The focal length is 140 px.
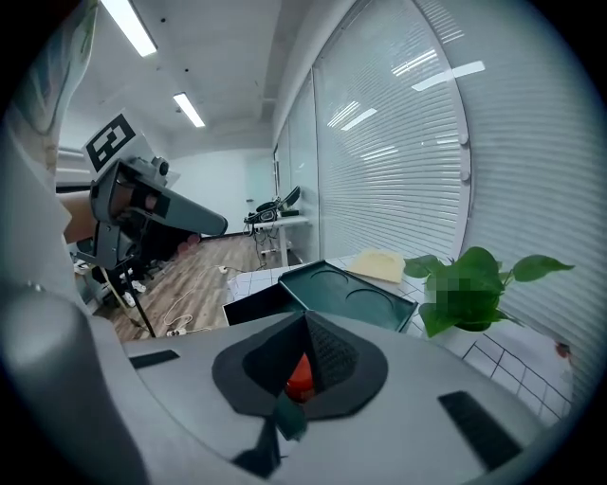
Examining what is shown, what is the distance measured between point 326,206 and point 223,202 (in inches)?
143.79

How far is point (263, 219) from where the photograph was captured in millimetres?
1595

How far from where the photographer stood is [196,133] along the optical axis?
2.955 m

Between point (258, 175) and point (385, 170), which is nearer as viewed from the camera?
point (385, 170)

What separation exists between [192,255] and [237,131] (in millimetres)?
3580

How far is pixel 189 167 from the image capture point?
10.421 feet

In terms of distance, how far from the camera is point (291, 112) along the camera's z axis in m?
1.719

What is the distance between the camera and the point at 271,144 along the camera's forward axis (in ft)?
12.063

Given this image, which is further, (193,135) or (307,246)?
(193,135)

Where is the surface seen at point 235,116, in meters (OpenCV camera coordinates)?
(-1.948, -3.521, 3.033)

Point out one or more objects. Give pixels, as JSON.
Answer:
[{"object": "small bottle", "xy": [299, 375]}]

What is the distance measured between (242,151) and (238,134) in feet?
1.793

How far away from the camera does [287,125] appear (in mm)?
1992

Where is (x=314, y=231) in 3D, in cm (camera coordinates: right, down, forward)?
(10.2, -11.2, 154.6)

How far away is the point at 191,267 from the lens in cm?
214.7

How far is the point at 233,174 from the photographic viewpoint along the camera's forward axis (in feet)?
11.842

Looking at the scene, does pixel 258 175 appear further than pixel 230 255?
Yes

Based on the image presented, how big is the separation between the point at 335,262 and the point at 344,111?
3.121ft
